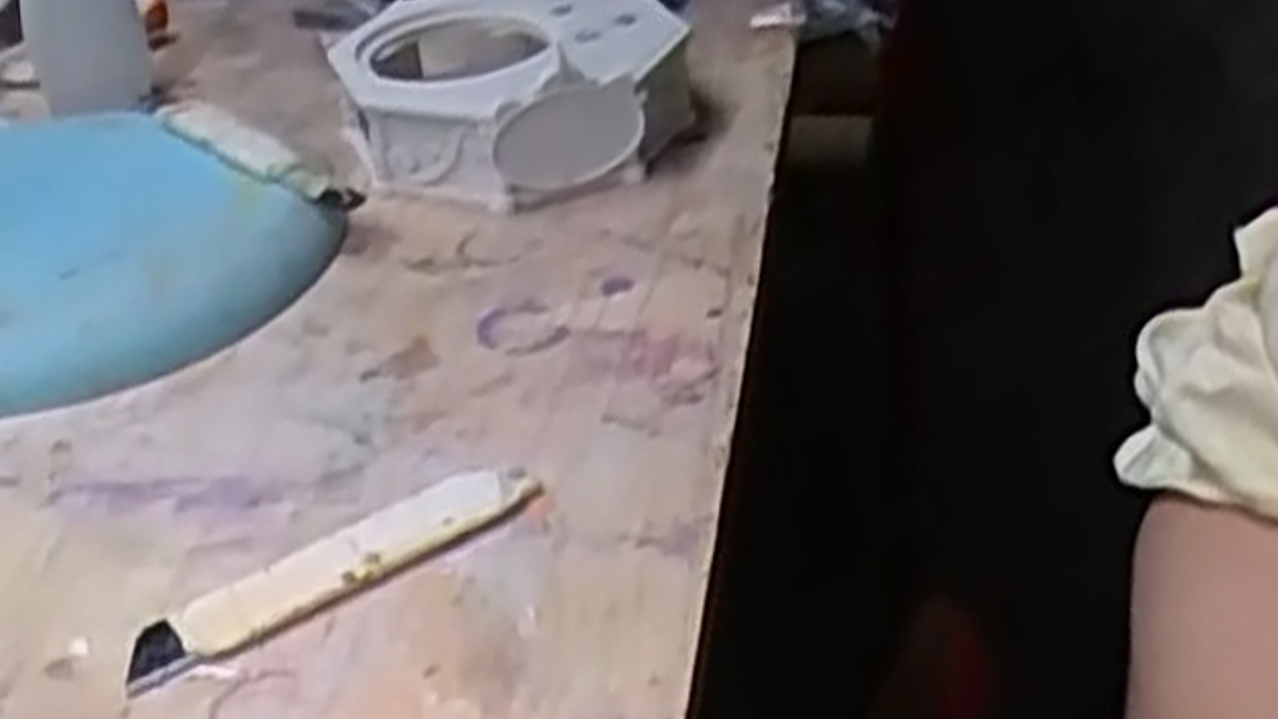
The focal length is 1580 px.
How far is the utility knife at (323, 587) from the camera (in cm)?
36.2
